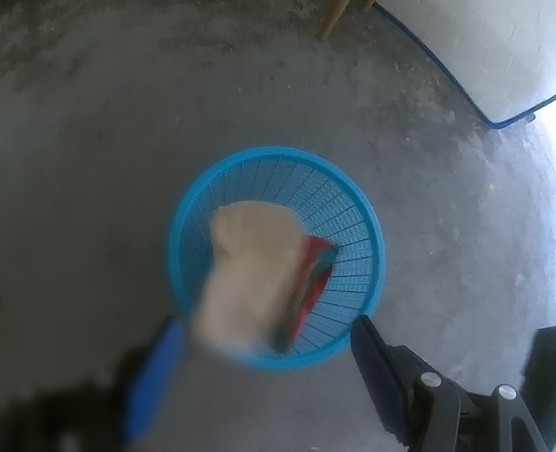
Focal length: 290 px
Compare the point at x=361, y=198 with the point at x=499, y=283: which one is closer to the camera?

The point at x=361, y=198.

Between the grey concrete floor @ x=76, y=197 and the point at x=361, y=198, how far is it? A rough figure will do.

499mm.

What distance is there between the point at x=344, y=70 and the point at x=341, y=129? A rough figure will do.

207mm.

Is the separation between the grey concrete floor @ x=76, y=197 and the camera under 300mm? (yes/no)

No.

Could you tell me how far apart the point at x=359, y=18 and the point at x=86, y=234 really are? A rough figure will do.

1032mm.

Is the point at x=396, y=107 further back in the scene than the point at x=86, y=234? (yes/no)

Yes.

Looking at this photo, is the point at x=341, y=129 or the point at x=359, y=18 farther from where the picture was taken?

The point at x=359, y=18.

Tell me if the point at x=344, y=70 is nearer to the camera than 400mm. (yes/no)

No.

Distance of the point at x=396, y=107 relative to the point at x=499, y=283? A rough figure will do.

629mm.

